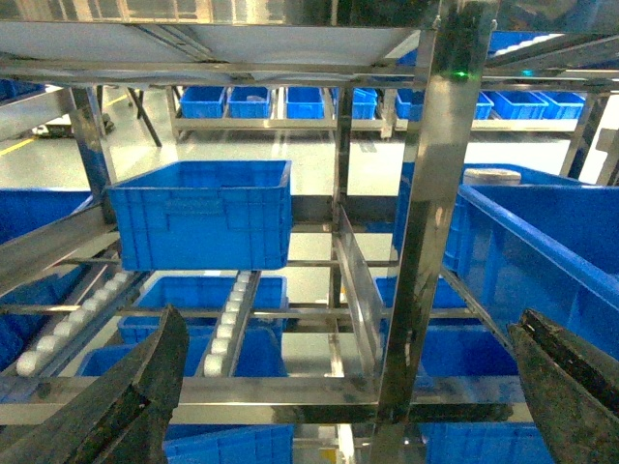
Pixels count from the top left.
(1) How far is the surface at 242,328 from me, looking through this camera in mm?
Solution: 608 millimetres from the camera.
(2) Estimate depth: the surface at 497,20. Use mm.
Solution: The surface at 497,20 sits about 247 millimetres away.
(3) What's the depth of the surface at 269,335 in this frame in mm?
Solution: Estimated at 972 millimetres.
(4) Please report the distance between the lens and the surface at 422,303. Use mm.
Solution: I'd estimate 369 millimetres.
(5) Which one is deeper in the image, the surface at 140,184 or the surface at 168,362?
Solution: The surface at 140,184, it's more distant.
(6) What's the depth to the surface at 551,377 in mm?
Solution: The depth is 81 millimetres.
